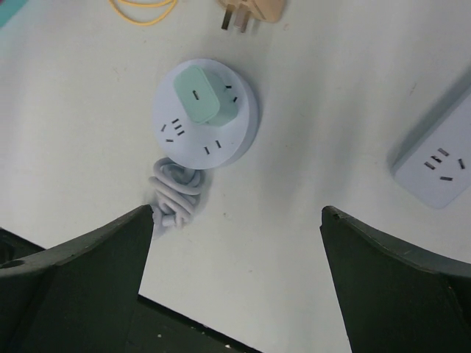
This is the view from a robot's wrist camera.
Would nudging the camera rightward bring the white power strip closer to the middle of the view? Yes
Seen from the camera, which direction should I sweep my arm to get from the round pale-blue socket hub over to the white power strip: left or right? Right
